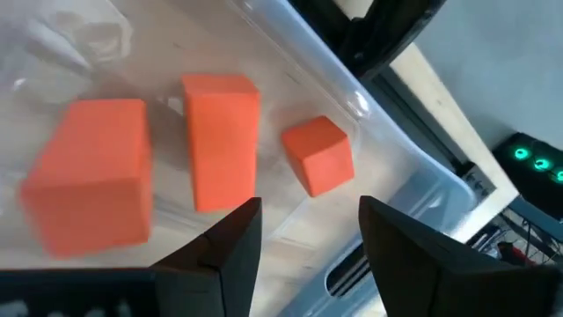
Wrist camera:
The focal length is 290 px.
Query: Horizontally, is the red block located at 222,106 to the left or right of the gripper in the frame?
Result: Left
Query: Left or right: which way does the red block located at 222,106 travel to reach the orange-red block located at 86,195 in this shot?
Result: Left
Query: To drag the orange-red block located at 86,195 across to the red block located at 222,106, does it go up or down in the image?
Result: Up
